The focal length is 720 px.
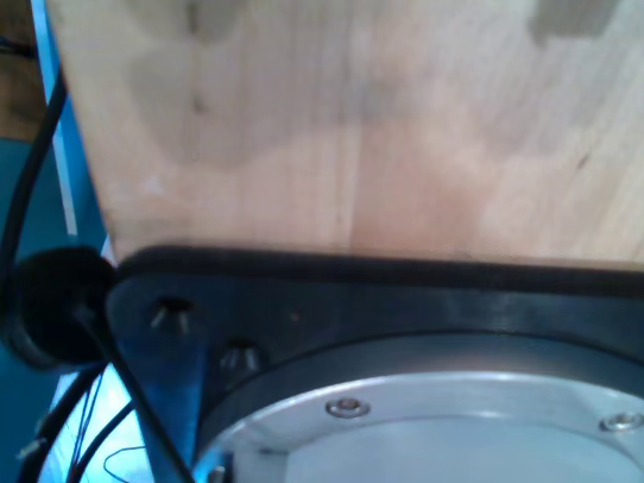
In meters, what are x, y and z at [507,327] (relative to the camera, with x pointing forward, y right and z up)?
(0.136, 0.035, -0.016)

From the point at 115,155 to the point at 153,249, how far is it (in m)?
0.023

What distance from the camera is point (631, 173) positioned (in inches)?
4.67

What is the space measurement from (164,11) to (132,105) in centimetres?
1.8

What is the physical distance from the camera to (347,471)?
0.137 meters

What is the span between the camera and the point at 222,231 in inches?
5.18

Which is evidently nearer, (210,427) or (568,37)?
(568,37)

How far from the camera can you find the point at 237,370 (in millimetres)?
155

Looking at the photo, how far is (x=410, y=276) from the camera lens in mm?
135

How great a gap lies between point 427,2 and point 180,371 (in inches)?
3.77

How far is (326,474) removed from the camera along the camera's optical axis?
13.9 cm

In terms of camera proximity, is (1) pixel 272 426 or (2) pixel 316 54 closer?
(2) pixel 316 54

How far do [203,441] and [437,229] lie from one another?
68mm

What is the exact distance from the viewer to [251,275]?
13.3 centimetres

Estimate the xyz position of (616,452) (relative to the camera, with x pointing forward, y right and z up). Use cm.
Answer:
(14.8, 5.9, -4.3)

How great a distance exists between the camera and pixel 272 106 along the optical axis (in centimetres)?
11.0

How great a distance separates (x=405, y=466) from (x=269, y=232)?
50 mm

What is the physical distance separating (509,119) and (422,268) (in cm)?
3.6

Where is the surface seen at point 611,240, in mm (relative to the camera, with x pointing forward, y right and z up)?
(131, 52, 0)

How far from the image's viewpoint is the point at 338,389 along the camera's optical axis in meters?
0.137

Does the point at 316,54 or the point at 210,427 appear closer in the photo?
the point at 316,54
